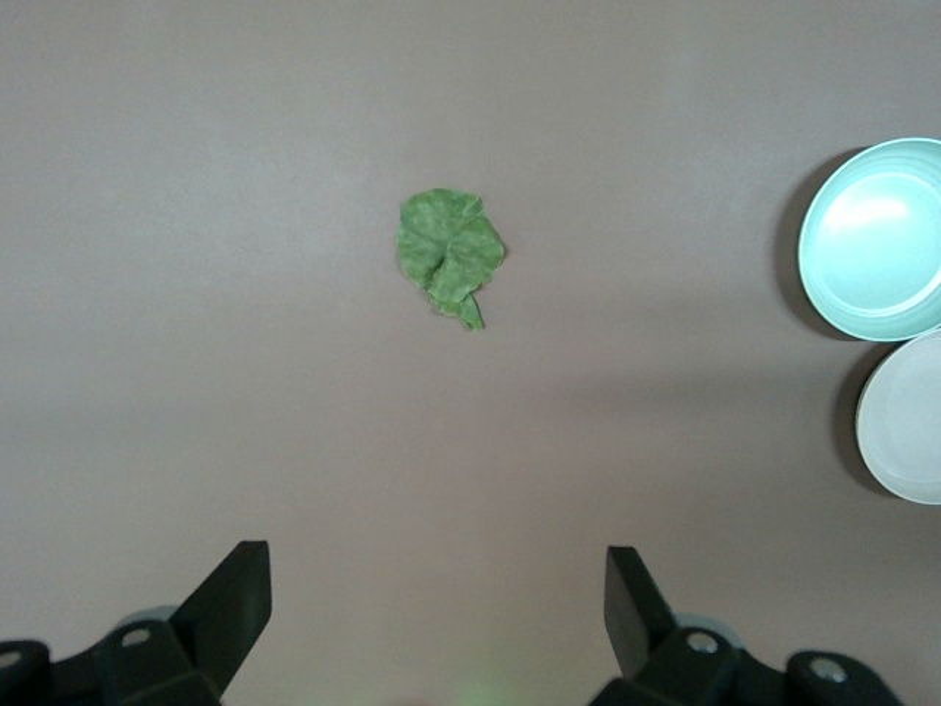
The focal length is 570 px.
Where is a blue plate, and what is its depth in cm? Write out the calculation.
Location: (871, 234)
Edges: (869, 149), (869, 339)
Size in the image = 339 - 149 = 190 px
True size: about 18.7 cm
Depth = focal length * true size / size in the image = 570 * 18.7 / 190 = 56.1 cm
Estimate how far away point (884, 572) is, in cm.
65.6
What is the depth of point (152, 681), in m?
0.090
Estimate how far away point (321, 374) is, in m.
0.612
